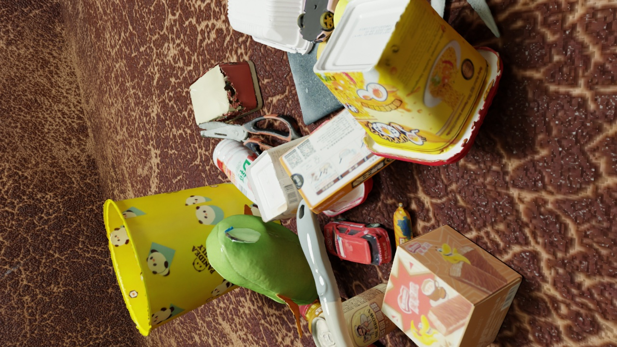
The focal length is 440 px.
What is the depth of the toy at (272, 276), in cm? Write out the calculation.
Edges: (225, 218), (326, 294)
Physical size ≈ 17.2 cm
Size in the image = √((326 − 225)² + (294 − 218)²) = 126 px
Distance = focal length × physical size ÷ size in the image = 440 × 17.2 ÷ 126 = 60.1 cm
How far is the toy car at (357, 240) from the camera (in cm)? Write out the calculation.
Edges: (324, 239), (391, 245)
Physical size ≈ 8.8 cm
Size in the image = √((391 − 324)² + (245 − 239)²) = 67 px
Distance = focal length × physical size ÷ size in the image = 440 × 8.8 ÷ 67 = 57.8 cm
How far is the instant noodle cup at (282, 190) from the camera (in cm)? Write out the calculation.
Edges: (248, 180), (372, 180)
Physical size ≈ 15.9 cm
Size in the image = 372 − 248 = 124 px
Distance = focal length × physical size ÷ size in the image = 440 × 15.9 ÷ 124 = 56.4 cm
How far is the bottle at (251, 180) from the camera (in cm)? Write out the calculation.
Edges: (217, 145), (294, 144)
Physical size ≈ 13.3 cm
Size in the image = √((294 − 217)² + (145 − 144)²) = 77 px
Distance = focal length × physical size ÷ size in the image = 440 × 13.3 ÷ 77 = 76.0 cm
